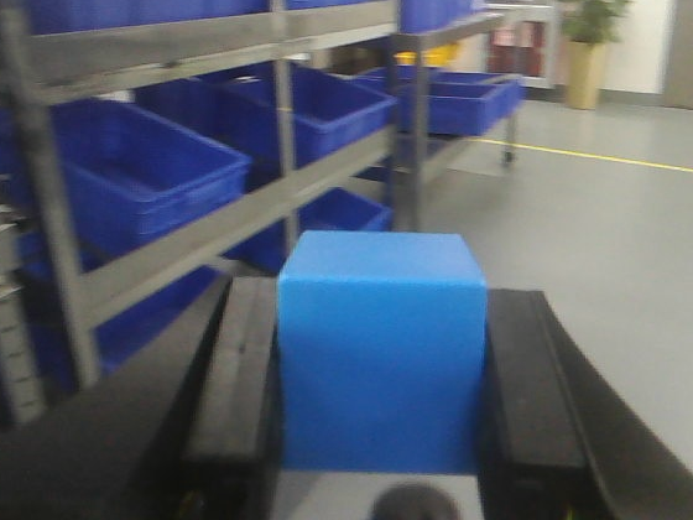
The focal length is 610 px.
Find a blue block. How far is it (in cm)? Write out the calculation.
Location: (381, 310)
Edge pixels: (377, 471), (384, 232)
Apparent size = √((384 - 377)² + (471 - 232)²) = 239 px
Actual size ≈ 4.1 cm
Distance from the camera = focal length · actual size / apparent size = 610 · 4.1 / 239 = 10.5 cm
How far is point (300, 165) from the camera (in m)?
1.758
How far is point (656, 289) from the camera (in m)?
2.498
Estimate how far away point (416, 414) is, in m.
0.100
